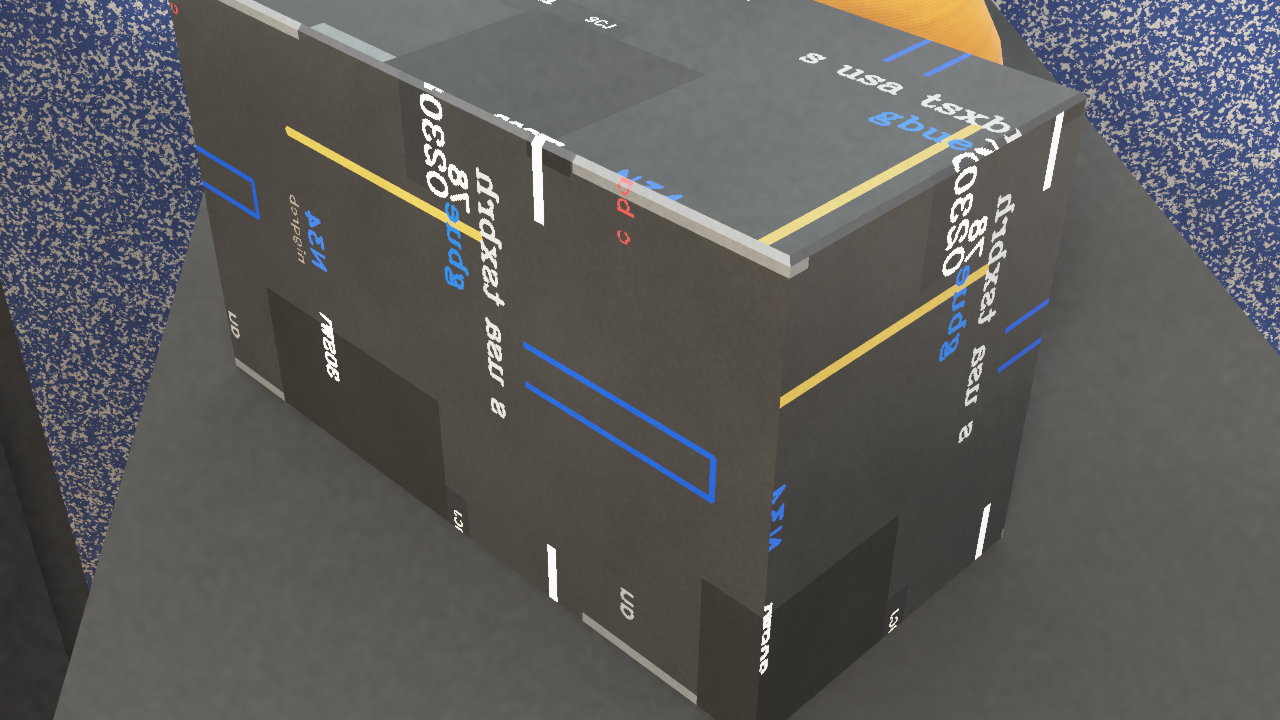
How far does the point at (1271, 334) lie from the point of view of this shot?
About 82.9 cm.
distance from camera to the point at (959, 127)?
About 18.8 cm.
Assess if the point at (628, 259) is at a larger distance from the camera than the point at (148, 294). Write 1 for yes and 0 for no.
0
How far from the camera would you say the point at (702, 460) is?
About 18.7 cm.
What is the Euclidean distance between the point at (628, 259) and the point at (1271, 334)?
About 74.0 cm.
How far does the point at (911, 54) lie from the point of view of this shot?
About 20.7 cm.
